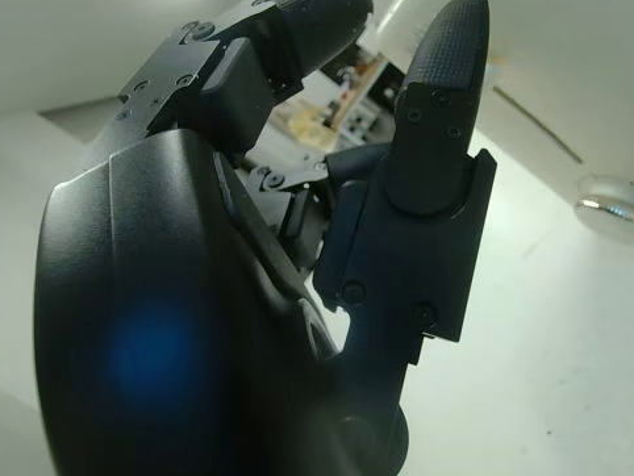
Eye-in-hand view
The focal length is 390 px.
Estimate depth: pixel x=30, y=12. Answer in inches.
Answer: 82.5
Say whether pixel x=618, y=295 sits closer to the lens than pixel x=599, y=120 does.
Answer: no
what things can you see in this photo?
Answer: a black robotic hand with jointed fingers, a pale surface, a shiny rounded object at the right edge and some blurry clutter in the background.
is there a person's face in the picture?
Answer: no, there's no face in view
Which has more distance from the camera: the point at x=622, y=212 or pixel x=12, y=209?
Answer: pixel x=12, y=209
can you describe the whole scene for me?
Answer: a black mechanical hand with jointed fingers and visible screws fills much of the view, with a soft blue glow on its smooth casing. behind it is a pale, mostly bare surface with a partly visible shiny rounded object at the right edge. some blurry clutter shows in the gap between the fingers.
